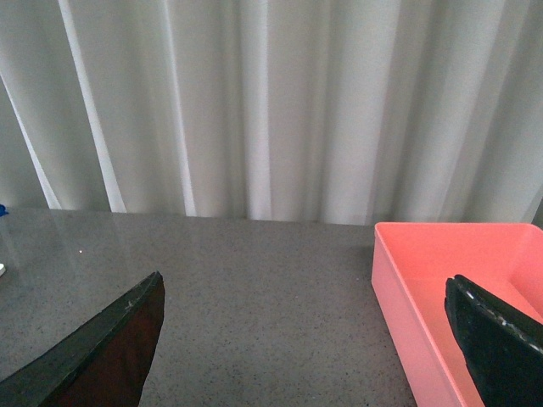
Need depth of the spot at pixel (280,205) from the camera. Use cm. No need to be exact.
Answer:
69
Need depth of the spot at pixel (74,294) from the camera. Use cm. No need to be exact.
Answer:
52
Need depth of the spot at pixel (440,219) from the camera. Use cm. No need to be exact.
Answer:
68
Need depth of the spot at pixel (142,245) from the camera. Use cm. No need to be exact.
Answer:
63
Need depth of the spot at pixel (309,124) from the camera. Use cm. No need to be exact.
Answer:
63
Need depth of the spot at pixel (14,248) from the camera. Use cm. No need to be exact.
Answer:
62
